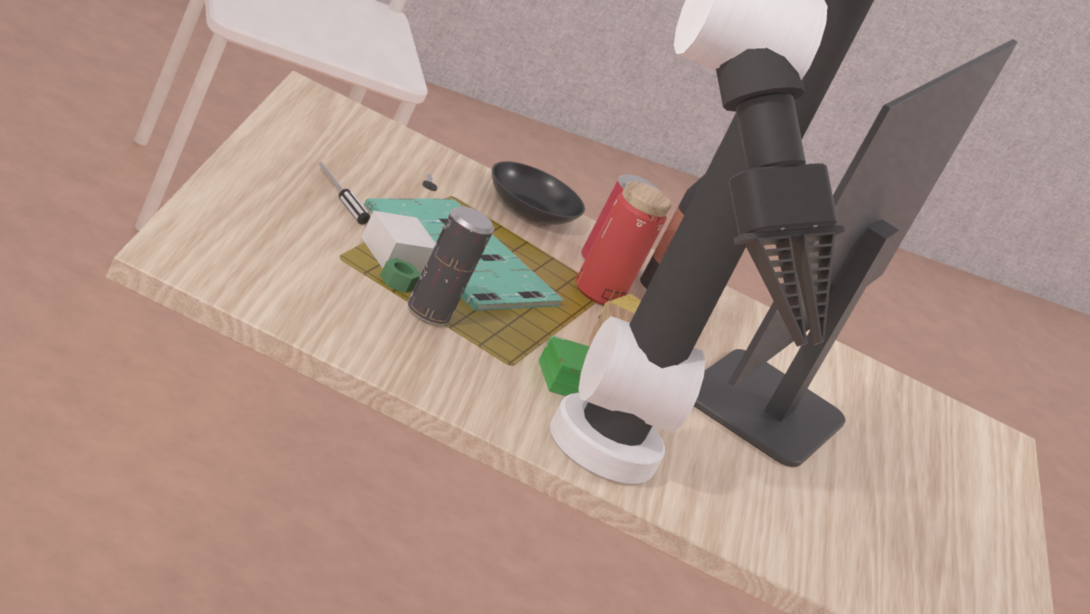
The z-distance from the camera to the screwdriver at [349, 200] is 2.67 metres.
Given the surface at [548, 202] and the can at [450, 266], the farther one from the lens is the surface at [548, 202].
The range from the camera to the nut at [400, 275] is 2.54 metres.
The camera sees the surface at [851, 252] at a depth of 2.58 metres.
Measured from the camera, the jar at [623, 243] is 2.72 metres away.
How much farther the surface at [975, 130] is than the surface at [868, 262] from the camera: 3.32 metres.
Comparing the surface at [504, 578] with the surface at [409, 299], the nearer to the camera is the surface at [409, 299].
